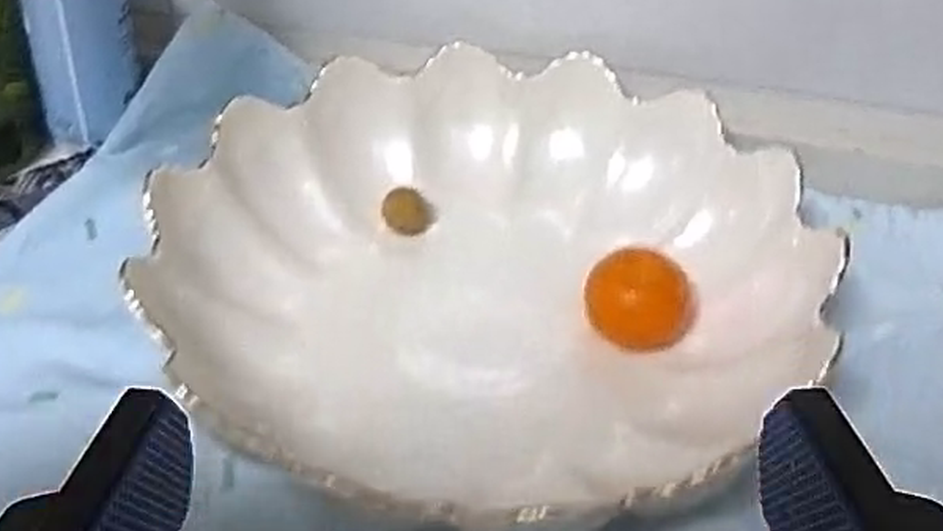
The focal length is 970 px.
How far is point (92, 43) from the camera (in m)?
0.492
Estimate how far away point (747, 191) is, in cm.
43.2
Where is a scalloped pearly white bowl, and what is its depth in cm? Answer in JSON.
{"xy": [440, 383], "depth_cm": 39.2}
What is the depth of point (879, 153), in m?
0.487
